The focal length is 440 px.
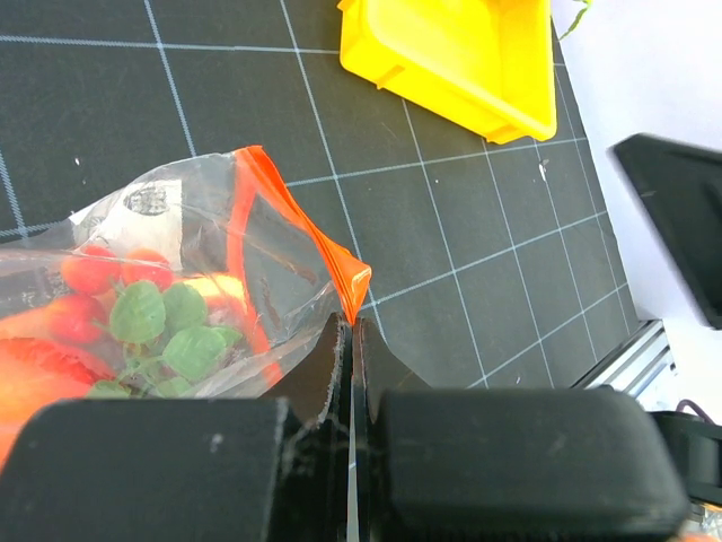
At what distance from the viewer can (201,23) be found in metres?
0.314

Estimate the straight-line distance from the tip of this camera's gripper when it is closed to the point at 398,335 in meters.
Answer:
0.233

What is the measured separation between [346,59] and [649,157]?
27.0 centimetres

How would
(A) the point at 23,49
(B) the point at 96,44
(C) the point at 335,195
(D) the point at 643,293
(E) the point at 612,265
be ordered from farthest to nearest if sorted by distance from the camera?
(D) the point at 643,293 → (E) the point at 612,265 → (C) the point at 335,195 → (B) the point at 96,44 → (A) the point at 23,49

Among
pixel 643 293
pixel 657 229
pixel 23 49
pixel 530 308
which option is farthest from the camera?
pixel 643 293

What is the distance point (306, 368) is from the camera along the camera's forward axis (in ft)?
0.322

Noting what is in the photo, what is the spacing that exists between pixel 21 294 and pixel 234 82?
0.197m

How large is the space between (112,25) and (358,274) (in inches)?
10.37

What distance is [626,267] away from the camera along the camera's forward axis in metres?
0.651

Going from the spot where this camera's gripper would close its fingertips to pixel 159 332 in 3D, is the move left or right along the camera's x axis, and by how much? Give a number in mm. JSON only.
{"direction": "left", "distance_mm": 98}

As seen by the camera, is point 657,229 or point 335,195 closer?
point 657,229

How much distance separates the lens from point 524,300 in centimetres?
48.8

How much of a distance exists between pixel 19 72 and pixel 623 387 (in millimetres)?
687

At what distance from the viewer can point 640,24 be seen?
1.929 feet

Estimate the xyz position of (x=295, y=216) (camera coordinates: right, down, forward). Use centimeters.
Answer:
(-2.9, -2.4, 18.9)

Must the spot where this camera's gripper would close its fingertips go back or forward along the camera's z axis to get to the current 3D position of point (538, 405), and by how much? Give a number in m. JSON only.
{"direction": "back", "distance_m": 0.116}

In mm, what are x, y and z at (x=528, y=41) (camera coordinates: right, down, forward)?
(187, -261, 493)

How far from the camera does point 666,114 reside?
1.949ft

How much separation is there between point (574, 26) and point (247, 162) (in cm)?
64.3

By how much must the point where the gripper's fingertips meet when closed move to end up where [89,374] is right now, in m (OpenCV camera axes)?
(-0.134, 0.033, 0.073)

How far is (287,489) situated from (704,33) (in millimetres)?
734

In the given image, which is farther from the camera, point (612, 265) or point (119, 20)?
point (612, 265)

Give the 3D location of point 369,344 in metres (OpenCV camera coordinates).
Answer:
(0.002, 0.018, 0.114)

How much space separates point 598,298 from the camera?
0.584m

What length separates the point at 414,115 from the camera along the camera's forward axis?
0.428 metres

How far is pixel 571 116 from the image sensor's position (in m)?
0.613

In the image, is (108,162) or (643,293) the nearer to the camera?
(108,162)
